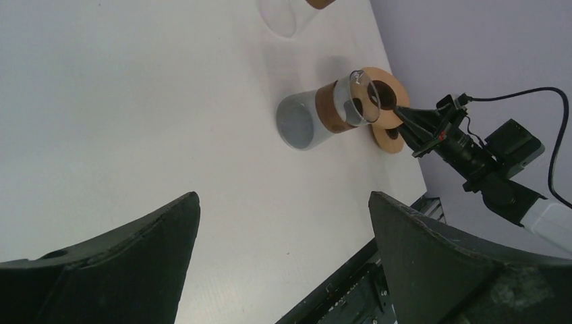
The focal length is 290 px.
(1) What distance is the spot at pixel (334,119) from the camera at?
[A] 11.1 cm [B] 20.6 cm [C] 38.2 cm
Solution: [C] 38.2 cm
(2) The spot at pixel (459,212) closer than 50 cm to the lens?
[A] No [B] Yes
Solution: [A] No
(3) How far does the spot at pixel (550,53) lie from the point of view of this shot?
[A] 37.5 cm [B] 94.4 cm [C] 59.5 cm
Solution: [C] 59.5 cm
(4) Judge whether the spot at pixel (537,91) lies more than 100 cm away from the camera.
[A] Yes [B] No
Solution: [B] No
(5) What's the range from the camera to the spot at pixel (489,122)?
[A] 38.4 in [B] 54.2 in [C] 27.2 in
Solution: [C] 27.2 in
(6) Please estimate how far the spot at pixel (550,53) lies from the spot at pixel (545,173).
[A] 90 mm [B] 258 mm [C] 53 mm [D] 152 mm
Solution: [B] 258 mm
